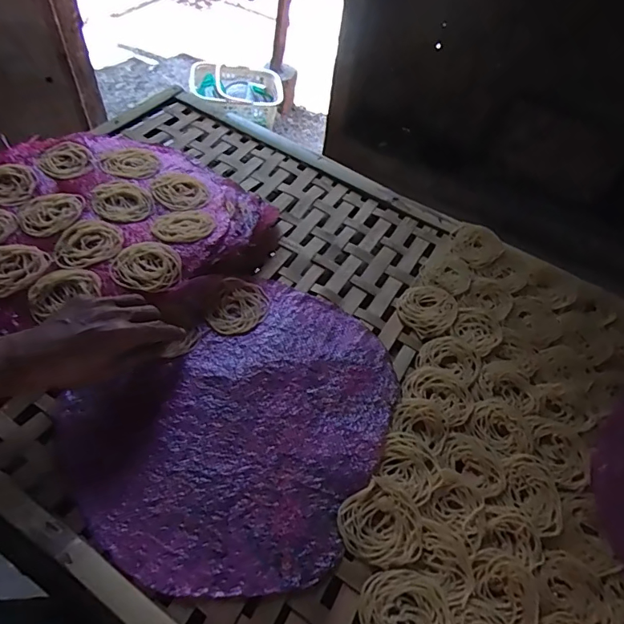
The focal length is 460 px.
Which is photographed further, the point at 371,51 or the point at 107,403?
the point at 371,51

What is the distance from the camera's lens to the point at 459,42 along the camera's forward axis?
0.865 m

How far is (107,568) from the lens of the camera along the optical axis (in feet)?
1.241

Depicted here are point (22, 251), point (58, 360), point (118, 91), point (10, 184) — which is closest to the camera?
point (58, 360)

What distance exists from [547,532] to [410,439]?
0.151 meters

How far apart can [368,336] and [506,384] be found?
165mm

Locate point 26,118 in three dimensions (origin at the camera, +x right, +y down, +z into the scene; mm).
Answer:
(-670, -454, 1088)

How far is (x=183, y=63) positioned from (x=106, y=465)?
2.296 meters

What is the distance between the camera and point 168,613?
1.210ft

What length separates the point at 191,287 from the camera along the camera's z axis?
1.703 feet

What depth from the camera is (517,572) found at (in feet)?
1.353

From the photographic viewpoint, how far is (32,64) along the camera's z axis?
1.033 m

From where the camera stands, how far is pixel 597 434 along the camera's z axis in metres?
0.503

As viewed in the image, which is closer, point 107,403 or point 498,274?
point 107,403

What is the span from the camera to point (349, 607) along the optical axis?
39.0cm

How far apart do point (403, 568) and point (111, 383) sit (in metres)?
0.327

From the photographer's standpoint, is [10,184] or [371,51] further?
[371,51]

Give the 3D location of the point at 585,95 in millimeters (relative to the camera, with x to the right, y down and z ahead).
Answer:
(498, -394, 847)

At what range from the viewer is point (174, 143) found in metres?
0.718

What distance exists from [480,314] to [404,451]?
213 mm

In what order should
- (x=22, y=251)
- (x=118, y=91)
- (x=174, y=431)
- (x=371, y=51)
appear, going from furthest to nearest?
1. (x=118, y=91)
2. (x=371, y=51)
3. (x=22, y=251)
4. (x=174, y=431)

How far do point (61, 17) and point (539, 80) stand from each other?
1.039m

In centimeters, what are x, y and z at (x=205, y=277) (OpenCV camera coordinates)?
(-12.2, -4.0, 53.4)
